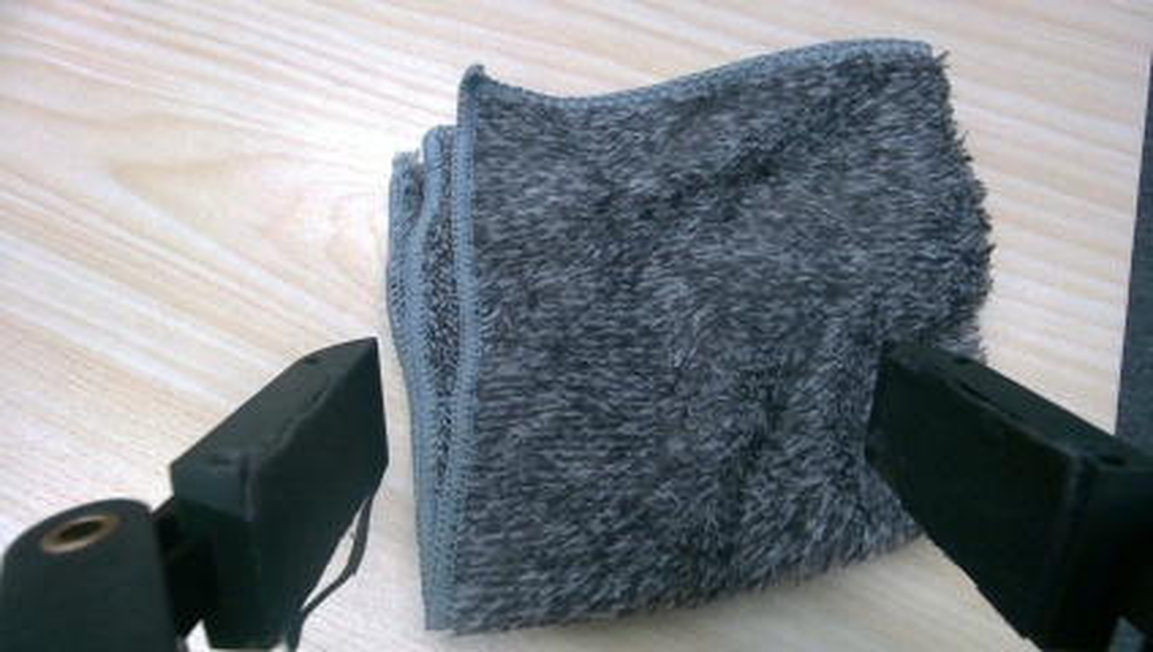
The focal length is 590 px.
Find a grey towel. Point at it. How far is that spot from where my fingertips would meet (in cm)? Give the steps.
Where the fingertips would meet: pixel (622, 360), depth ~ 11.2 cm
Grey towel: pixel (681, 313), depth ~ 15.2 cm
Forward = object depth - fingertip depth = 15.2 - 11.2 = 4.0 cm
Right of the fingertips ~ 1.8 cm
Down from the fingertips ~ -1.0 cm
Total distance = sqrt(forward**2 + right**2 + down**2) = sqrt(4.0**2 + 1.8**2 + (-1.0)**2) = 4.5 cm
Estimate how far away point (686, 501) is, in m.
0.134
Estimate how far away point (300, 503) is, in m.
0.070
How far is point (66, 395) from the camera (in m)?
0.164
